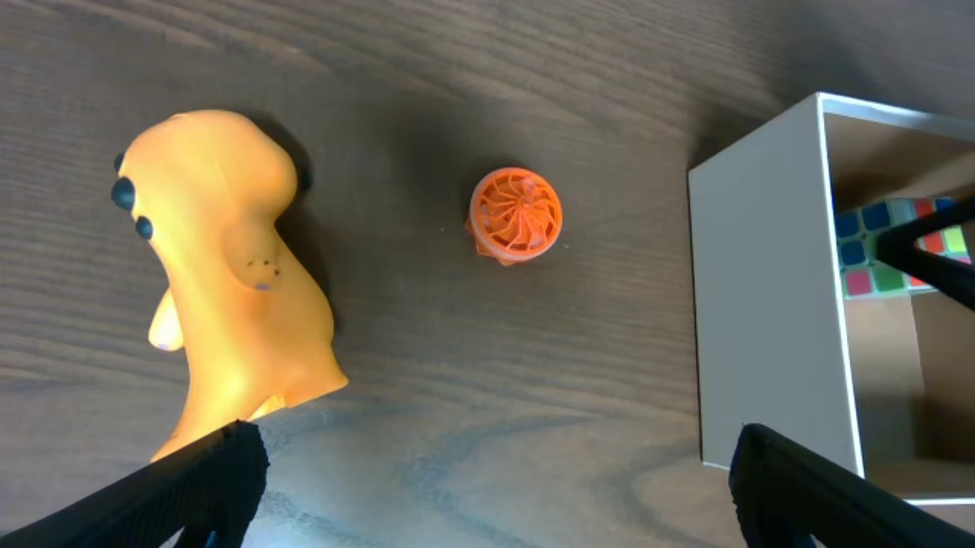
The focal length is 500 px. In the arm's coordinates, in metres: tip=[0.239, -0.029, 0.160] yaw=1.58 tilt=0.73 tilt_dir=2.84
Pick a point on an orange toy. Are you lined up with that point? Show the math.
Orange toy: pixel (515, 207)
Where the gripper would land if lowered straight down: (402, 411)
Error right in the image ≈ 0.052 m
Error up in the image ≈ 0.107 m
Image right, in the arm's axes = (cos(yaw), sin(yaw)) = (cos(1.58), sin(1.58)) = (-0.009, 1.000)
Image up, in the arm's axes = (-sin(yaw), cos(yaw)) = (-1.000, -0.009)
Move = error right × image right + error up × image up = 0.052 × (-0.009, 1.000) + 0.107 × (-1.000, -0.009) = (-0.107, 0.051) m
Target = tip + move = (0.239, -0.029) + (-0.107, 0.051) = (0.132, 0.022) m
Distance to move = √((-0.107)² + 0.051²) = 0.119 m
Lined up (within 0.02 m)? 0.119 ≥ 0.02, so no
